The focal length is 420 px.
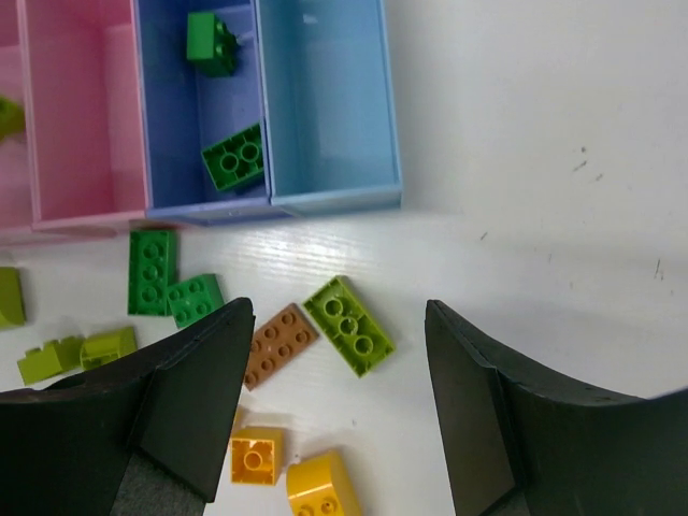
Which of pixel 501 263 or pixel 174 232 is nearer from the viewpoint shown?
pixel 501 263

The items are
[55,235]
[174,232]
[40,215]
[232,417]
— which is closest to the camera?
[232,417]

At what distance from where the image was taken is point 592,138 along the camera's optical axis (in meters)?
0.288

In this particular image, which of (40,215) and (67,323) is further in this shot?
(67,323)

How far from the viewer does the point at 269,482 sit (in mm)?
287

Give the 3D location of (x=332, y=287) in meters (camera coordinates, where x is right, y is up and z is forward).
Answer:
(-0.014, -0.022, 0.288)

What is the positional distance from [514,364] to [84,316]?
0.343 metres

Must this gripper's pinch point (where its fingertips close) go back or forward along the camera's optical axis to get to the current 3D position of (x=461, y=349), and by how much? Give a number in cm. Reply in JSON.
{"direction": "back", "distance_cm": 5.1}

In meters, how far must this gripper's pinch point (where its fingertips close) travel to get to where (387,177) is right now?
0.171

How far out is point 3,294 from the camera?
1.042ft

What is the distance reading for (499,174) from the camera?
0.294m

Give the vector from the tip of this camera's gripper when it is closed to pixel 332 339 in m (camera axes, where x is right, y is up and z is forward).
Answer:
(-0.008, -0.037, 0.134)

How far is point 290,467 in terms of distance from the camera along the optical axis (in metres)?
0.285

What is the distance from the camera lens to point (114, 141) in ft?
1.057

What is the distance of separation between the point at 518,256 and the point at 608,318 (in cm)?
7.3

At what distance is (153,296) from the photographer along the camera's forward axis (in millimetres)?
314

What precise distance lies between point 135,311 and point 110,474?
277 millimetres

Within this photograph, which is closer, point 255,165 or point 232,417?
point 232,417

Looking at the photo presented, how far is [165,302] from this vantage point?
0.308 metres

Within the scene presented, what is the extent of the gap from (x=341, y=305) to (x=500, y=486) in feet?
0.696

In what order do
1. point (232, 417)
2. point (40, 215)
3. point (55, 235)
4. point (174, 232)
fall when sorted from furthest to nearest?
point (174, 232), point (55, 235), point (40, 215), point (232, 417)

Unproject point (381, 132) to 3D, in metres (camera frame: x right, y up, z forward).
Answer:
(0.020, 0.087, 0.301)

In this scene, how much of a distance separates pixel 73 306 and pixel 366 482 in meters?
0.261

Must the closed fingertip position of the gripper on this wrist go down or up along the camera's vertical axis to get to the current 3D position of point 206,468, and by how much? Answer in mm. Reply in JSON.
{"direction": "down", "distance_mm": 35}

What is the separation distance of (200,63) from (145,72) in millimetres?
50

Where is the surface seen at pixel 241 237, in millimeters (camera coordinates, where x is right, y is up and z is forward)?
(-83, 13, 314)

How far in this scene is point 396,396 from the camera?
298mm
